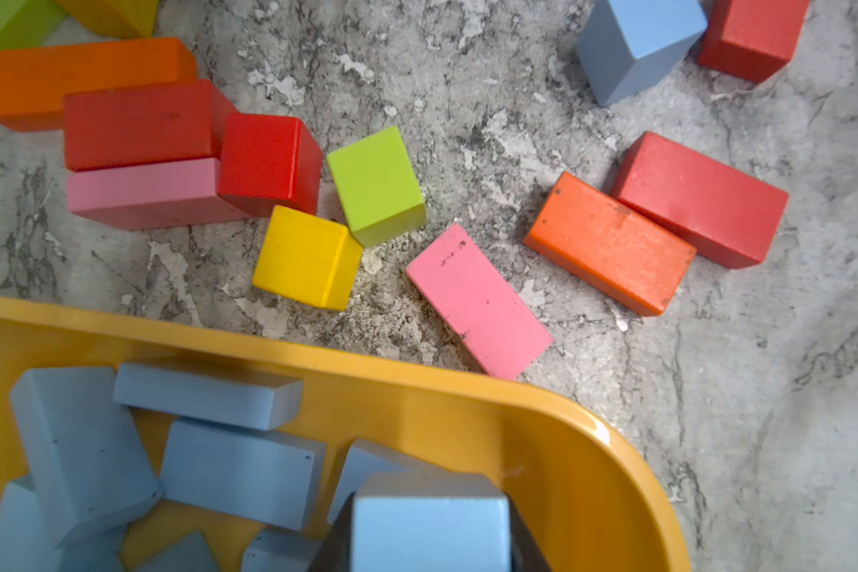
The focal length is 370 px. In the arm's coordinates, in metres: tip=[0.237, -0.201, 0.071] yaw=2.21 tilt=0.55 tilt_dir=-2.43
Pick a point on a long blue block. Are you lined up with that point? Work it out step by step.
Long blue block: at (250, 474)
Going straight down, the gripper lands at: (421, 509)
Error right in the picture ~ -0.067 m
Error up in the picture ~ -0.008 m (measured in the arm's xy plane; from this camera angle, the point appears above the landing spot)
Picture right, in the arm's axes = (cos(yaw), sin(yaw)) = (cos(2.21), sin(2.21)) = (-0.597, 0.803)
Picture up, in the arm's axes = (-sin(yaw), cos(yaw)) = (-0.803, -0.597)
Move = error right * picture right + error up * picture up = -0.067 * (-0.597, 0.803) + (-0.008) * (-0.803, -0.597) = (0.046, -0.049) m
Goal = tip + move = (0.237, -0.201) + (0.046, -0.049) = (0.283, -0.250) m
Distance to move = sqrt(0.046**2 + (-0.049)**2) = 0.067 m
Lined up (within 0.02 m)? 0.067 >= 0.02, so no
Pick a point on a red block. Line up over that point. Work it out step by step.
Red block: at (722, 209)
Going straight down, the gripper lands at: (421, 509)
Error right in the picture ~ 0.115 m
Error up in the picture ~ 0.086 m
Picture right, in the arm's axes = (cos(yaw), sin(yaw)) = (cos(2.21), sin(2.21)) = (-0.597, 0.803)
Picture up, in the arm's axes = (-sin(yaw), cos(yaw)) = (-0.803, -0.597)
Move = error right * picture right + error up * picture up = 0.115 * (-0.597, 0.803) + 0.086 * (-0.803, -0.597) = (-0.138, 0.041) m
Goal = tip + move = (0.237, -0.201) + (-0.138, 0.041) = (0.099, -0.160) m
Distance to move = sqrt((-0.138)**2 + 0.041**2) = 0.144 m
Lined up before the move (within 0.02 m)? 0.144 >= 0.02, so no
